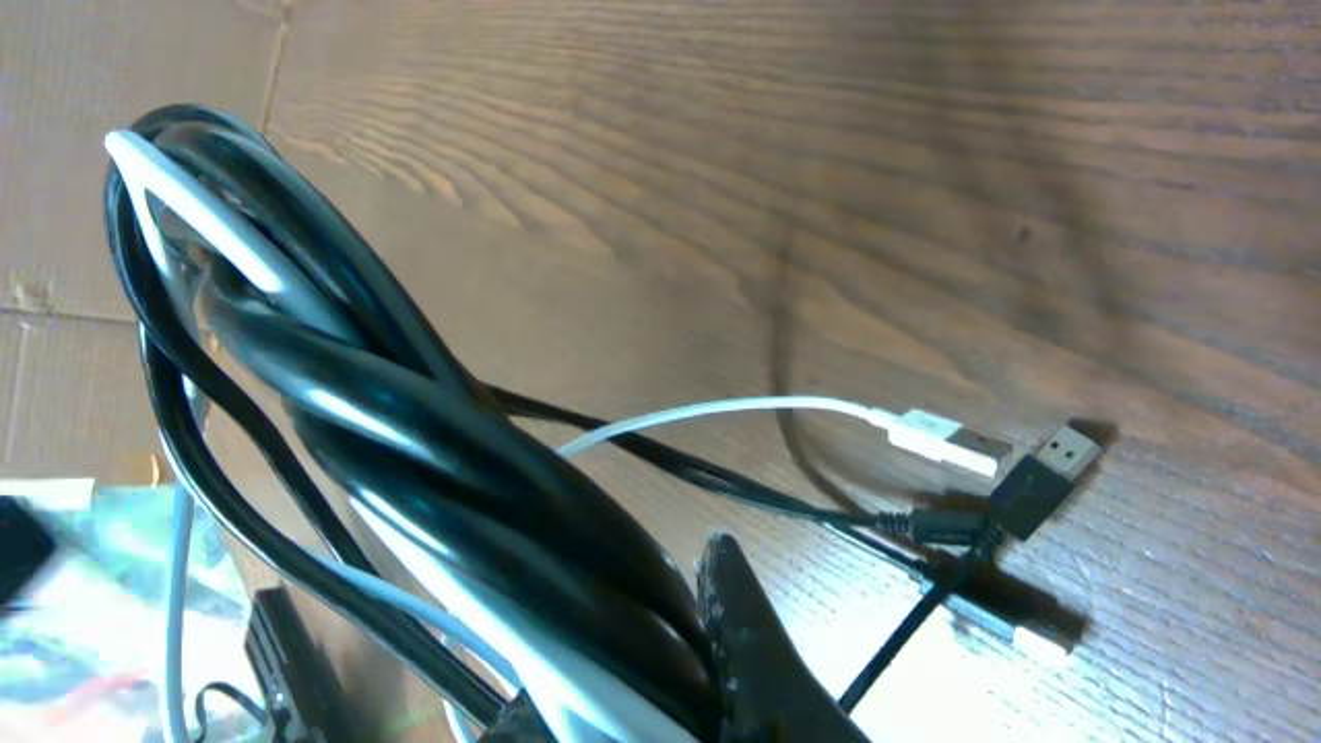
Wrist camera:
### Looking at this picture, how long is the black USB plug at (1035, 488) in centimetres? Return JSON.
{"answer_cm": 3.6}

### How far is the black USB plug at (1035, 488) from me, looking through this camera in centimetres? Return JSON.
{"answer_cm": 19.1}

